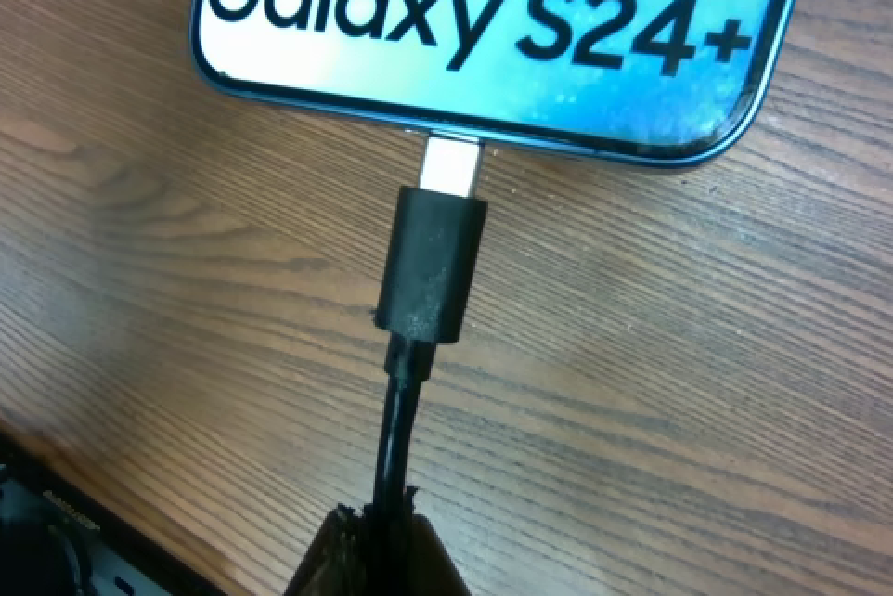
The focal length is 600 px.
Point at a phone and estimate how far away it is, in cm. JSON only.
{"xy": [619, 75], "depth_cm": 6.7}
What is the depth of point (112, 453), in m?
0.378
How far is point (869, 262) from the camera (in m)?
0.230
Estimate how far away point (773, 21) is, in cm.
6.3
